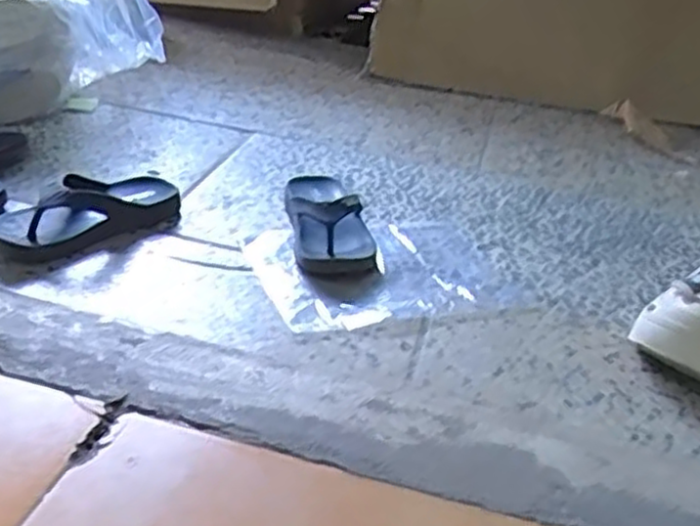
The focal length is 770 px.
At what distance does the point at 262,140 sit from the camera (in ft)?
4.037

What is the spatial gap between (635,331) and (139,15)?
0.900 m

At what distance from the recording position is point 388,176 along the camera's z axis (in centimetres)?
117.1

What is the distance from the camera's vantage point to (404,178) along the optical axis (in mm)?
1178

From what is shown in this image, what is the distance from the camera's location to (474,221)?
1.074m

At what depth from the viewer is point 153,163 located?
1118 mm

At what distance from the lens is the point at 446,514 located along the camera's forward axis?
0.582 m

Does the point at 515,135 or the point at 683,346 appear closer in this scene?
the point at 683,346

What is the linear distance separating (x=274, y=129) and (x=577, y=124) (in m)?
0.641

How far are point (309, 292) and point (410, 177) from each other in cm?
38.6

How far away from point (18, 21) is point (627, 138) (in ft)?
3.512

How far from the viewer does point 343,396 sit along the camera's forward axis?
0.702 metres

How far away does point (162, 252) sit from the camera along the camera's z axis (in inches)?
34.99

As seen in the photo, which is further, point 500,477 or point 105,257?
point 105,257

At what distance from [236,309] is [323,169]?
420mm

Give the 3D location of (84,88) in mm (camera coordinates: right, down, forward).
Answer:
(-470, -309, 1341)

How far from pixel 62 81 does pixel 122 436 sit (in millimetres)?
776

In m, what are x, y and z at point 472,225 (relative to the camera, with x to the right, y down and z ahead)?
(0.169, -0.052, 1.066)

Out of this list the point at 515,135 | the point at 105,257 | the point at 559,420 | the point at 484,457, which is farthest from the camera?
the point at 515,135

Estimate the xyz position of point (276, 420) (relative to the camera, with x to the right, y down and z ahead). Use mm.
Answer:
(-63, 134, 657)

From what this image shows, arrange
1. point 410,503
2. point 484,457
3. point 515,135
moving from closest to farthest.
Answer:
point 410,503 < point 484,457 < point 515,135

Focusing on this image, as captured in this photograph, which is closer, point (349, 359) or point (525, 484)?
point (525, 484)

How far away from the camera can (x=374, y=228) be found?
101.0 centimetres
